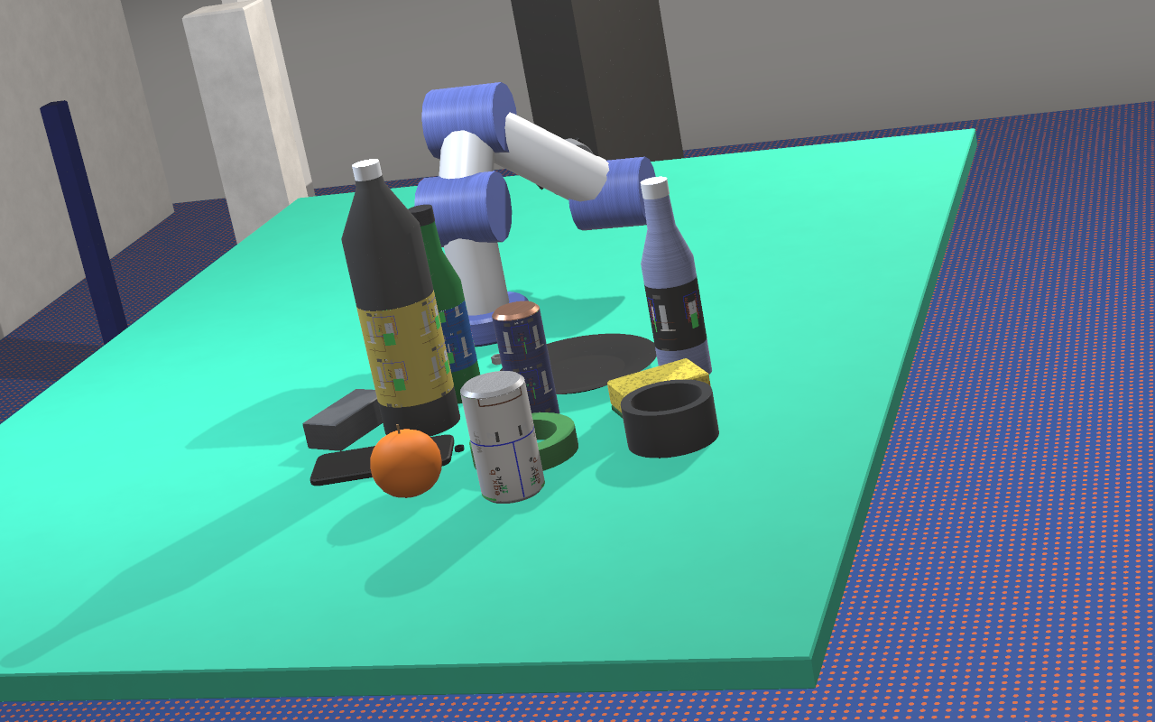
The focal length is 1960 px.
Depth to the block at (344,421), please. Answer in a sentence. The camera sees the block at (344,421) at a depth of 7.2 ft.
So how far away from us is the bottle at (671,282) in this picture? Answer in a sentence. The distance from the camera to the bottle at (671,282) comes out to 7.1 ft.
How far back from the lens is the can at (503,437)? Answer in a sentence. The photo places the can at (503,437) at a depth of 6.4 ft.
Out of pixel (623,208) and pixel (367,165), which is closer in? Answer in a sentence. Looking at pixel (623,208) and pixel (367,165), the camera sits closer to pixel (367,165).
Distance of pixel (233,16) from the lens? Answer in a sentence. The distance from the camera to pixel (233,16) comes out to 11.3 ft.
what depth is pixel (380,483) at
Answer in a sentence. The depth of pixel (380,483) is 6.6 ft.
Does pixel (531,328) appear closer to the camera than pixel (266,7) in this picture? yes
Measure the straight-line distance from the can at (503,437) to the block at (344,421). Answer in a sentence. The straight-line distance between the can at (503,437) and the block at (344,421) is 1.0 ft.
